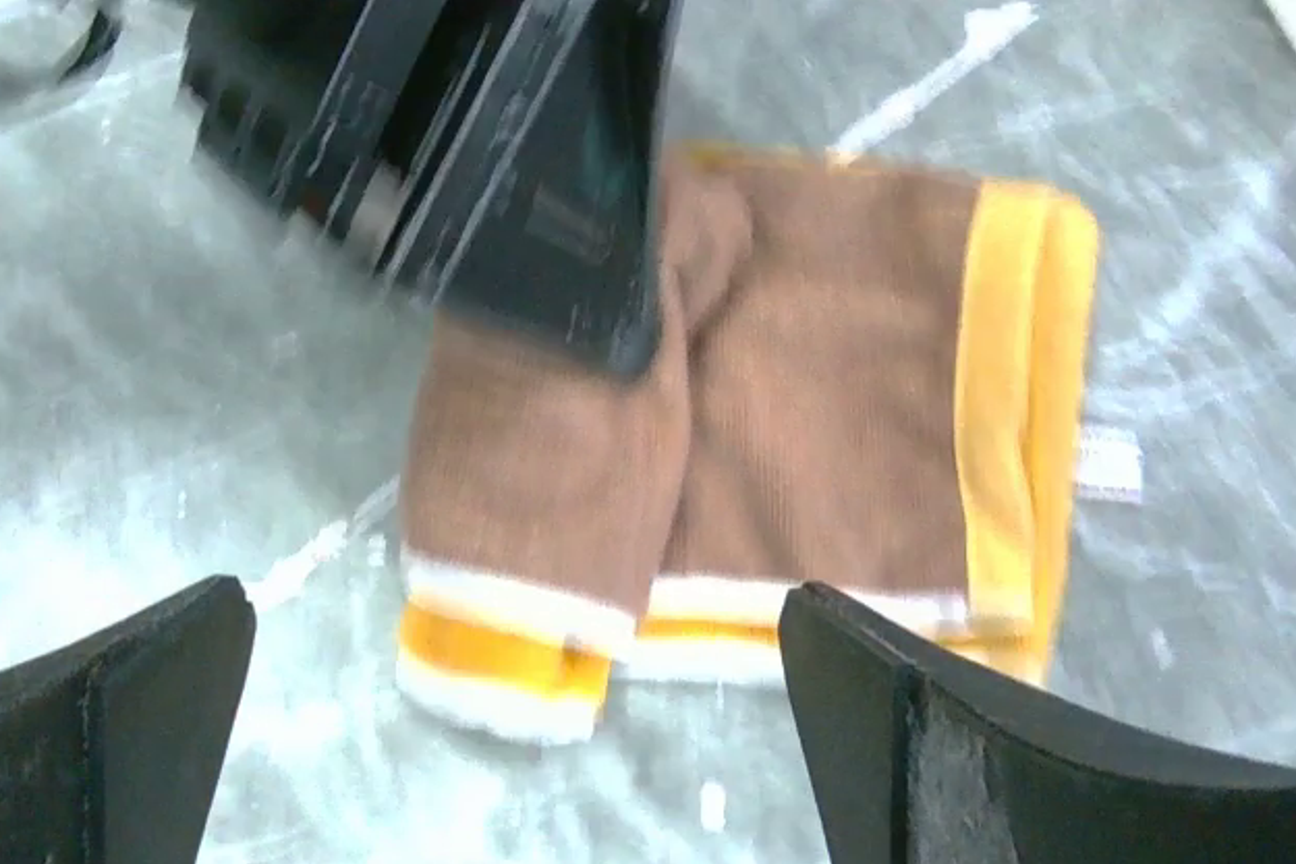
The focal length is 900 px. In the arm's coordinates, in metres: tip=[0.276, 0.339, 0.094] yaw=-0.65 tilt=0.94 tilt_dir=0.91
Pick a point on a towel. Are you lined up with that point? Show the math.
Towel: pixel (834, 448)
Spot straight below the gripper: (521, 590)
Offset right in the image ≈ 0.076 m
Offset up in the image ≈ 0.034 m
Image right, in the arm's axes = (cos(yaw), sin(yaw)) = (cos(-0.65), sin(-0.65)) = (0.796, -0.605)
Image up, in the arm's axes = (-sin(yaw), cos(yaw)) = (0.605, 0.796)
Move = offset right × image right + offset up × image up = 0.076 × (0.796, -0.605) + 0.034 × (0.605, 0.796) = (0.081, -0.019) m
Target = tip + move = (0.276, 0.339) + (0.081, -0.019) = (0.357, 0.320) m
Distance to move = √(0.081² + (-0.019)²) = 0.083 m
Lined up (within 0.02 m)? 0.083 ≥ 0.02, so no
